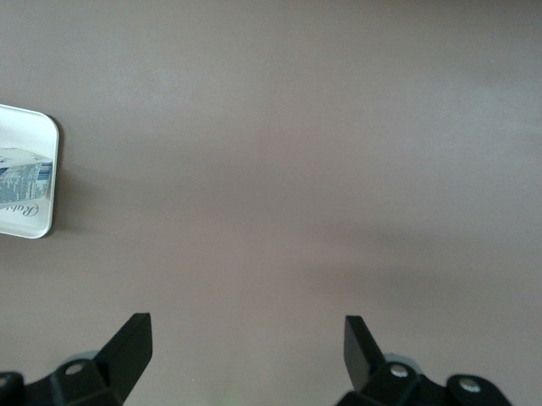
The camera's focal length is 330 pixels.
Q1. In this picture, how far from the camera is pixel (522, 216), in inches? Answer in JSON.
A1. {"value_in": 22.6}

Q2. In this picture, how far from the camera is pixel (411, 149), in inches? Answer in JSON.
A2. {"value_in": 21.7}

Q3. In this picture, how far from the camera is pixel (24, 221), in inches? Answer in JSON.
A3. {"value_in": 22.6}

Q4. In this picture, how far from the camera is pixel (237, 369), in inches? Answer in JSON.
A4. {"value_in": 24.9}

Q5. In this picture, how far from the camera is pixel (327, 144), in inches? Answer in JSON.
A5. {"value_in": 21.7}

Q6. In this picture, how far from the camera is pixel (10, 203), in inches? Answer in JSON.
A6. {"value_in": 19.7}

